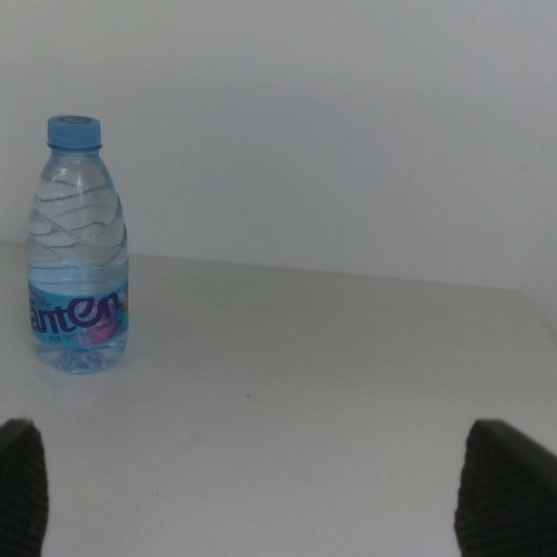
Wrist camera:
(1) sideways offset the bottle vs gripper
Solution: left 3.9 inches
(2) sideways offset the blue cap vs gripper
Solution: left 3.9 inches
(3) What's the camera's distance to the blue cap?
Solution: 16.9 inches
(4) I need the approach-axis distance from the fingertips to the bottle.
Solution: 12.8 inches
